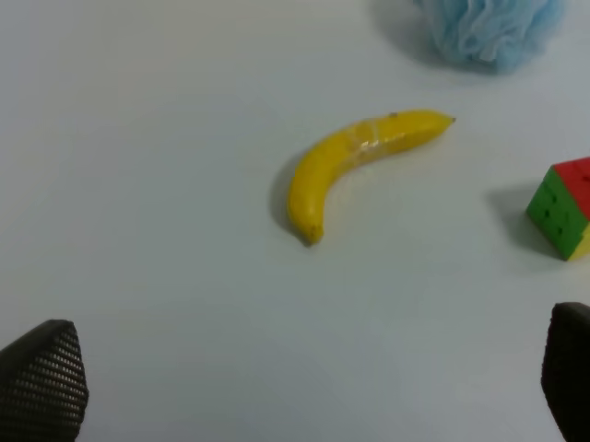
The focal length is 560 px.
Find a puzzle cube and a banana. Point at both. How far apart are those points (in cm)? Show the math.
Puzzle cube: at (558, 209), depth ≈ 43.9 cm
Banana: at (365, 142), depth ≈ 48.6 cm
Offset across the image ≈ 15.5 cm
Depth offset = 48.6 − 43.9 = 4.7 cm
Distance = √(offset across the image² + depth offset²) = √(15.5² + 4.7²) = 16.2 cm
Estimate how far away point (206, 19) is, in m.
0.615
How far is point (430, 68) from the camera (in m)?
0.578
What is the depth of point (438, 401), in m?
0.388
